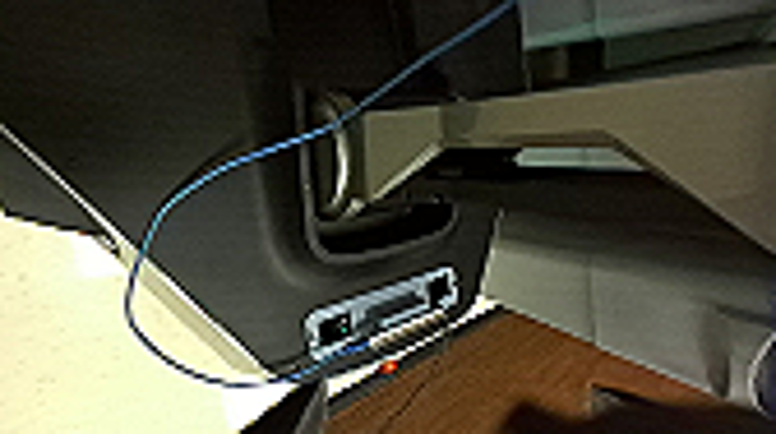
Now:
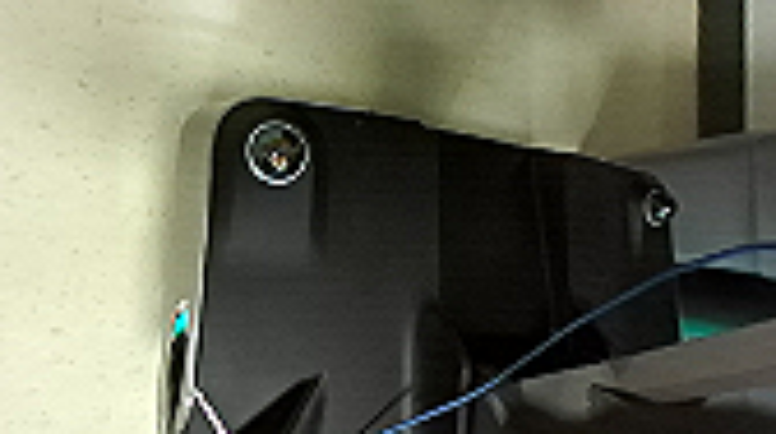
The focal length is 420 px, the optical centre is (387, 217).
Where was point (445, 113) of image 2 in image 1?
out of view
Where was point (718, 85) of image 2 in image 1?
out of view
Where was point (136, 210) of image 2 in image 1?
out of view
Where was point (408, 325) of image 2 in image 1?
[238, 61]
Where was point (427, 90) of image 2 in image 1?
out of view
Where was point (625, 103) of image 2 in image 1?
out of view
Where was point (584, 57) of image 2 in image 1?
out of view
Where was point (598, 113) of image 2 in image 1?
out of view
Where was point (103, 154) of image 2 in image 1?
out of view
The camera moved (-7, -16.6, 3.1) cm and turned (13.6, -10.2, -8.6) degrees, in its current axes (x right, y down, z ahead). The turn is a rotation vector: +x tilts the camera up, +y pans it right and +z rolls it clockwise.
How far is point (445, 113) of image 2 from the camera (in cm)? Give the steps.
Match in image 1: out of view, so can't triangulate
Depth ≈ 81.8 cm
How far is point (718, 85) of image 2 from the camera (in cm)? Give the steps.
Match in image 1: out of view, so can't triangulate
Depth ≈ 117.3 cm
